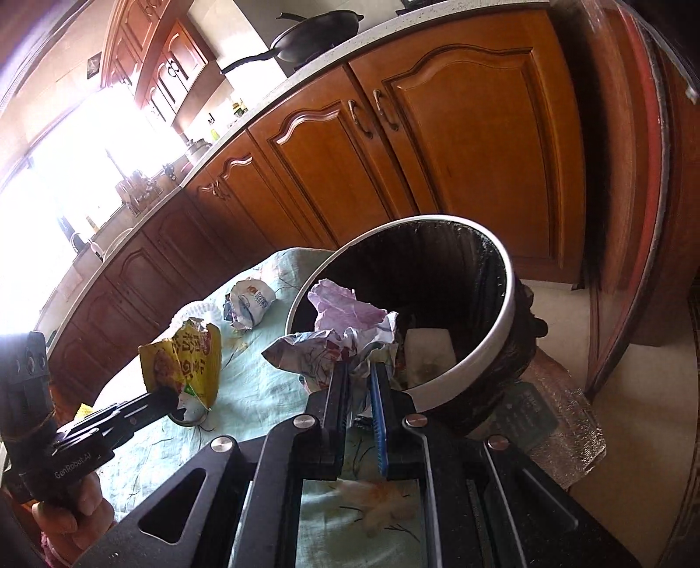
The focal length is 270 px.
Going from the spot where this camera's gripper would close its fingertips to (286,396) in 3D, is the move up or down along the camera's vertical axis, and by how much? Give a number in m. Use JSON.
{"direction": "down", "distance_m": 0.045}

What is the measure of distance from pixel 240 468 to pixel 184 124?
2411mm

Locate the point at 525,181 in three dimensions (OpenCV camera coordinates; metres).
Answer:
(0.364, -0.253, 0.451)

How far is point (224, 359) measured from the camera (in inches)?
11.60

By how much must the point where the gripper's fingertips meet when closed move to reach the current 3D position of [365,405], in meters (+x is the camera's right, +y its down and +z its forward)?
(0.004, 0.016, -0.005)

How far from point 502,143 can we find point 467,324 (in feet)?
1.35

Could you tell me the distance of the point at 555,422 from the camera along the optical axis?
26.0 cm

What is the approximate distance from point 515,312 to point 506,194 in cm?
48.0

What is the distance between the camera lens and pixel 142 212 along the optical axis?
4.381 feet

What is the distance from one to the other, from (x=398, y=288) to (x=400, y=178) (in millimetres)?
434

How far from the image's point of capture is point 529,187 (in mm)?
457

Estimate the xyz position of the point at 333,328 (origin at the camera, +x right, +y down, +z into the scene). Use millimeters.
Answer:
(-12, 15, 138)

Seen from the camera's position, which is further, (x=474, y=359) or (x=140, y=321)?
(x=140, y=321)

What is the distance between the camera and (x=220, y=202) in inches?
45.91

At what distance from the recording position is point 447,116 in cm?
43.6

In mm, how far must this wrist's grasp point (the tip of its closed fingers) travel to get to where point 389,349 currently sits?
20

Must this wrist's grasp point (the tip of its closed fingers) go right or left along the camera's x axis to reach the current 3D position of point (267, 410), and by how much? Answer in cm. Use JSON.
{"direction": "left", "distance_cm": 7.5}

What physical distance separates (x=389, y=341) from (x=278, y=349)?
2.19 inches

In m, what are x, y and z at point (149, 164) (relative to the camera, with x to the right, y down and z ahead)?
(-1.518, -0.990, 1.359)

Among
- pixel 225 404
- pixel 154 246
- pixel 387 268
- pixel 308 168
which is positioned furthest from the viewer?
pixel 154 246

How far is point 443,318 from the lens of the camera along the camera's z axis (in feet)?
0.99

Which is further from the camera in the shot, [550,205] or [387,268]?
[550,205]

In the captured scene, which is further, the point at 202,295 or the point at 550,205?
the point at 202,295

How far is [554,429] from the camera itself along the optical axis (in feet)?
0.85

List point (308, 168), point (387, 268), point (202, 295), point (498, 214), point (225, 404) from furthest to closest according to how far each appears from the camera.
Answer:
point (202, 295) > point (308, 168) > point (498, 214) > point (387, 268) > point (225, 404)

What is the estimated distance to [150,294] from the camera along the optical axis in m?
1.23

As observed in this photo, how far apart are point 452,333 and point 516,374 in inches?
5.02
